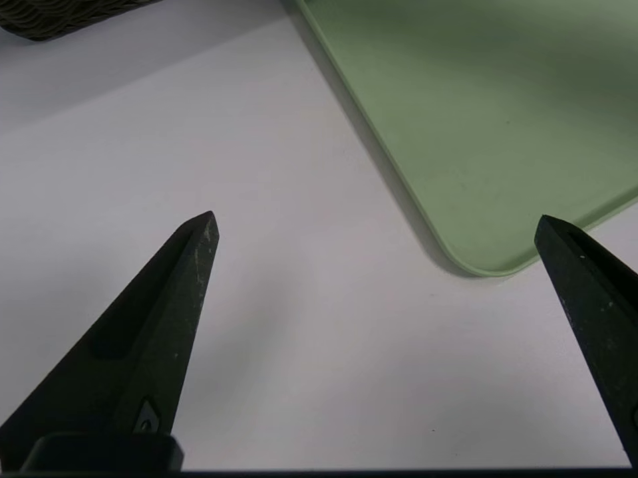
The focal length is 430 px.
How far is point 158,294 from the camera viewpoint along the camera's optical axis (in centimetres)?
9.0

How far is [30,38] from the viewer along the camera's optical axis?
281 millimetres

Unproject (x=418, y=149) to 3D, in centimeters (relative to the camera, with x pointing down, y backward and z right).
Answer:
(-5.8, -27.5, 6.4)

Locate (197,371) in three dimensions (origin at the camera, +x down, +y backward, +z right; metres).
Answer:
(0.075, -0.244, -0.068)

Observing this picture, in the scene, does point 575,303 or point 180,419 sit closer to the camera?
point 575,303

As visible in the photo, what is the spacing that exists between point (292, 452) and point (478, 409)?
0.358 feet

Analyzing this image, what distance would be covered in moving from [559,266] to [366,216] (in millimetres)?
164

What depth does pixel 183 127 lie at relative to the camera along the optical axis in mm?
277

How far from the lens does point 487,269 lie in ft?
0.846

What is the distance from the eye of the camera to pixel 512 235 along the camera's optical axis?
0.864 ft

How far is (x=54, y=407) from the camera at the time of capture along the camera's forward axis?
0.067 metres

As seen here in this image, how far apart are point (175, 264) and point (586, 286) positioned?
3.72 inches

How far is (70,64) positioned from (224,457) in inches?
10.29

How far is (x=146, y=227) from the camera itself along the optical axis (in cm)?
26.2

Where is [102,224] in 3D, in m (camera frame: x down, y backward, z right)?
(-0.009, -0.262, -0.128)

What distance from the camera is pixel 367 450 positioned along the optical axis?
0.776ft

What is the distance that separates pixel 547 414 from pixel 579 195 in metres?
0.140

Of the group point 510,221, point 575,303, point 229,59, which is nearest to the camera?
point 575,303

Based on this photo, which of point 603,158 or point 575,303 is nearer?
point 575,303

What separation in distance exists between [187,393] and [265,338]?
0.052 m

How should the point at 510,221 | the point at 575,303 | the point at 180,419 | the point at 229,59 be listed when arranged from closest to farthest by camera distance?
the point at 575,303
the point at 180,419
the point at 510,221
the point at 229,59

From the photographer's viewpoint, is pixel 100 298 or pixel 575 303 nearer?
pixel 575 303

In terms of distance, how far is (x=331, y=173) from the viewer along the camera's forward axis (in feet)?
0.894
